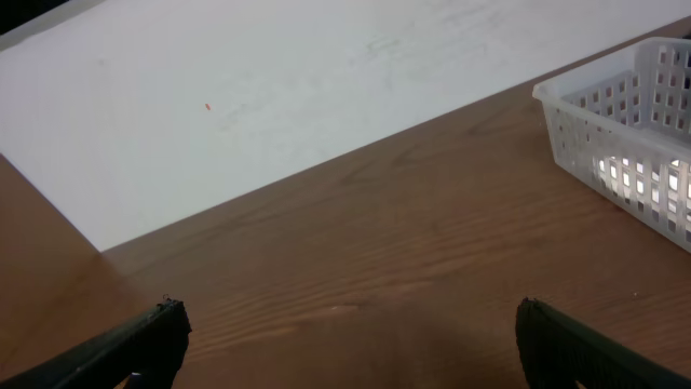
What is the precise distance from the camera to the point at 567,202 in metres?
0.331

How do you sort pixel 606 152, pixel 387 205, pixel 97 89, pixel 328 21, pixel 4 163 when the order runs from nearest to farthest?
1. pixel 606 152
2. pixel 387 205
3. pixel 328 21
4. pixel 97 89
5. pixel 4 163

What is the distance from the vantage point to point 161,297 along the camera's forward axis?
0.469 metres

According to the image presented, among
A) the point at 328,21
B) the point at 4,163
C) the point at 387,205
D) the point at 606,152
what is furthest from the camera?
the point at 4,163

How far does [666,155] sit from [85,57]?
70.6 cm

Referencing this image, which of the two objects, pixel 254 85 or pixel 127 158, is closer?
pixel 254 85

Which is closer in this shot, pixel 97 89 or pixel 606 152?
pixel 606 152

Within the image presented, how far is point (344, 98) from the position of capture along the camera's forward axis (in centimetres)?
57.2

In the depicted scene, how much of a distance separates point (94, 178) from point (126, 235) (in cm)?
12.4

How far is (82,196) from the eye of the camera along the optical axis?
63.9 cm

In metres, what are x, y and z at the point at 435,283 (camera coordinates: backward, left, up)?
(-0.312, -0.078, -0.079)

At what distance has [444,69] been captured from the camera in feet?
1.834

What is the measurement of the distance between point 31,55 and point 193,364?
0.538m

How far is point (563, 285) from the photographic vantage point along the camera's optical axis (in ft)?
0.863

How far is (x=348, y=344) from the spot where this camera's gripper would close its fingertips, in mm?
219

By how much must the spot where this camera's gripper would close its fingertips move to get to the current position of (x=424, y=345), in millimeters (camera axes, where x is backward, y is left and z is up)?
(-172, -60, -81)

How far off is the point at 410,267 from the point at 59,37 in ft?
1.995

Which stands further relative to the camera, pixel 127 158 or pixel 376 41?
pixel 127 158

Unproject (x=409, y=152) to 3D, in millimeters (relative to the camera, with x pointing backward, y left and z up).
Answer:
(-536, -94, 64)

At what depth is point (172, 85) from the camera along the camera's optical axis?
552 mm

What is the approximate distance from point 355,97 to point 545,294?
0.411m

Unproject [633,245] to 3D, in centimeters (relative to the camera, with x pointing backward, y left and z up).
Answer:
(-26.9, -22.1, -3.9)

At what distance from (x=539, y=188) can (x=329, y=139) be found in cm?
34.7

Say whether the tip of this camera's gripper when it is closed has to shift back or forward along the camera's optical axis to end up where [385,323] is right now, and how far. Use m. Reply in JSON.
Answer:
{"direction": "forward", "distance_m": 0.202}

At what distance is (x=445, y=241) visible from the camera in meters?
0.351

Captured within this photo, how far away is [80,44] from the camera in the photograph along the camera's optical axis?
1.721 ft

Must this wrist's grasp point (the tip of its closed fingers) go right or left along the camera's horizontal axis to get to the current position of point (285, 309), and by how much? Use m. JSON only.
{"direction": "left", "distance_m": 0.063}
